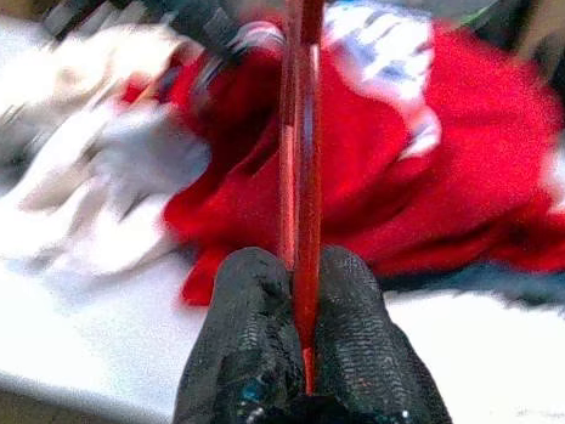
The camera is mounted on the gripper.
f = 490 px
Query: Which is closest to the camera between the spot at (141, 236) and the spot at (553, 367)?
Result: the spot at (553, 367)
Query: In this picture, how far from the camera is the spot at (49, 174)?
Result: 0.327 m
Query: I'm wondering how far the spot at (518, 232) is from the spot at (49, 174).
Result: 0.316 m
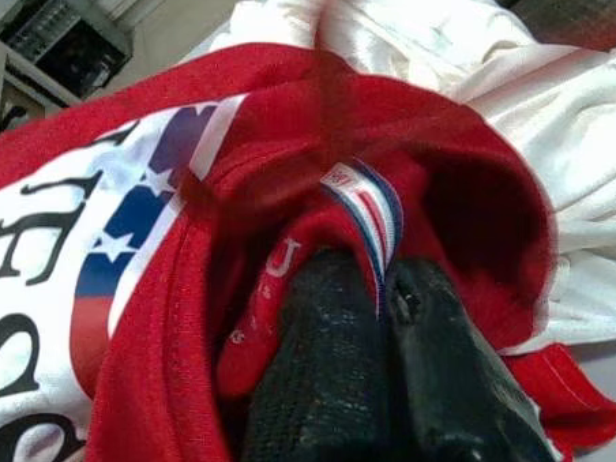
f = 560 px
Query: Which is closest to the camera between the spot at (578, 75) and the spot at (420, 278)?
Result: the spot at (420, 278)
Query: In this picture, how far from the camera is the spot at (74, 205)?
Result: 0.142 m
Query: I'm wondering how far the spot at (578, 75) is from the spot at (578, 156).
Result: 0.047 m
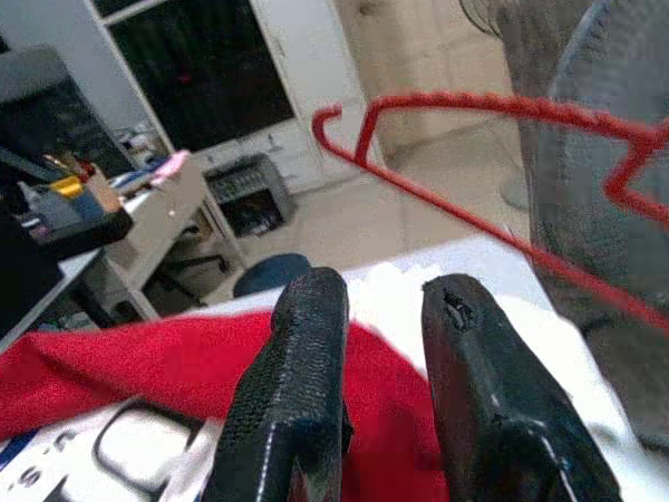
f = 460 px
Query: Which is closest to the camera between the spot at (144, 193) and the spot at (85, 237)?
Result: the spot at (85, 237)
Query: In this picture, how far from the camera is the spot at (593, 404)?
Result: 0.270 m
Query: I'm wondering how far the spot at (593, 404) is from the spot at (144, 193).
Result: 1.042 m
